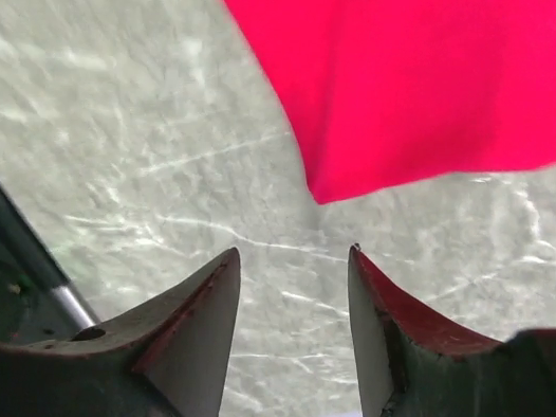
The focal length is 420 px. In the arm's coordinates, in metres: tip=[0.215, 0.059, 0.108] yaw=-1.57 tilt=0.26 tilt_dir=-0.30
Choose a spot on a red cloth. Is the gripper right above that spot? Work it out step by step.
Red cloth: pixel (415, 67)
Spot straight below the gripper: (285, 136)
Gap right in the picture ≈ 0.068 m
Gap up in the picture ≈ 0.037 m
Picture right, in the arm's axes = (cos(yaw), sin(yaw)) = (cos(-1.57), sin(-1.57)) = (0.001, -1.000)
Picture up, in the arm's axes = (-sin(yaw), cos(yaw)) = (1.000, 0.001)
Move = gap right × picture right + gap up × picture up = 0.068 × (0.001, -1.000) + 0.037 × (1.000, 0.001) = (0.037, -0.068) m
New position = tip + move = (0.215, 0.059) + (0.037, -0.068) = (0.252, -0.009) m
Length of the move = √(0.037² + (-0.068)²) = 0.077 m
Lined up (within 0.02 m)? 0.077 ≥ 0.02, so no
